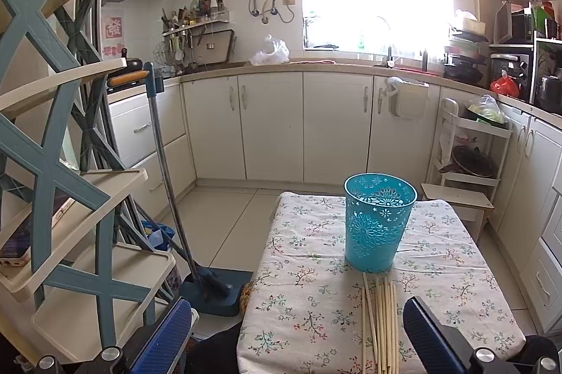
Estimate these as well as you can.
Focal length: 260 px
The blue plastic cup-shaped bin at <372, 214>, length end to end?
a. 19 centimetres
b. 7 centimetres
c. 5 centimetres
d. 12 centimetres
a.
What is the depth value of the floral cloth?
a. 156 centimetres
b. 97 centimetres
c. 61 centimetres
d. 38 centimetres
d.
